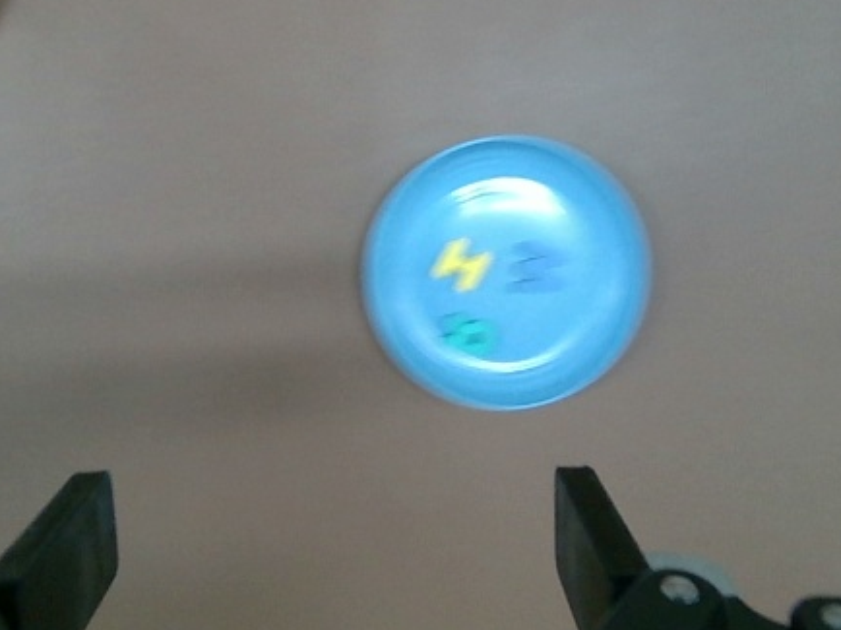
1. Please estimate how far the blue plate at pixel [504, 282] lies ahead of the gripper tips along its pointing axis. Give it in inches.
15.2 inches
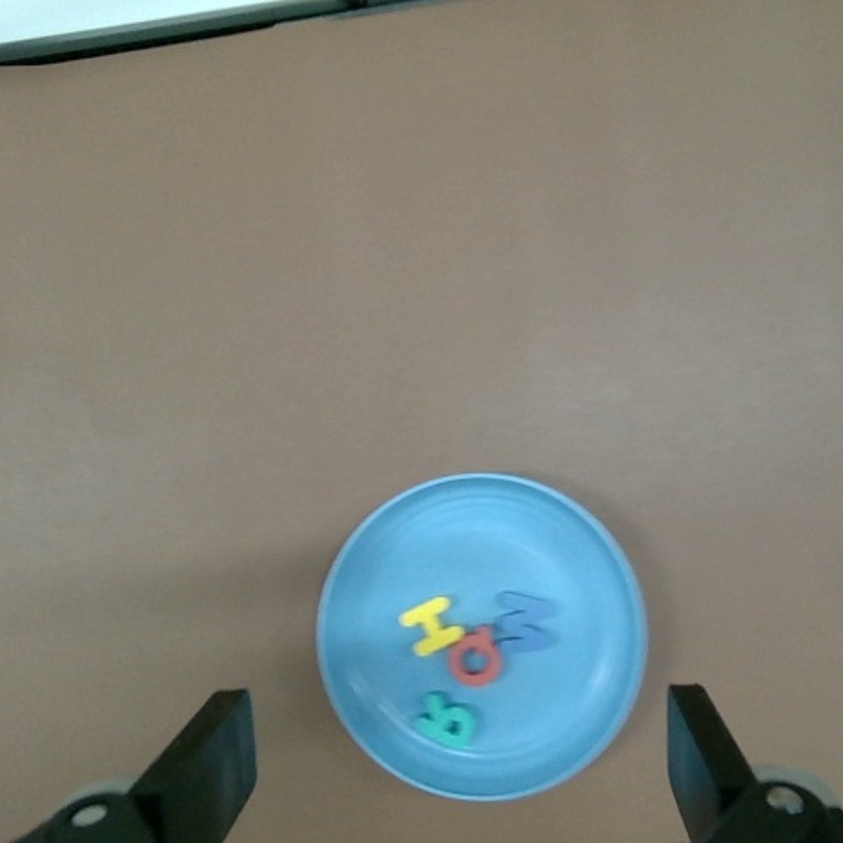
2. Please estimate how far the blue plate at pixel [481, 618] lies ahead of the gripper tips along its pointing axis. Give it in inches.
10.7 inches
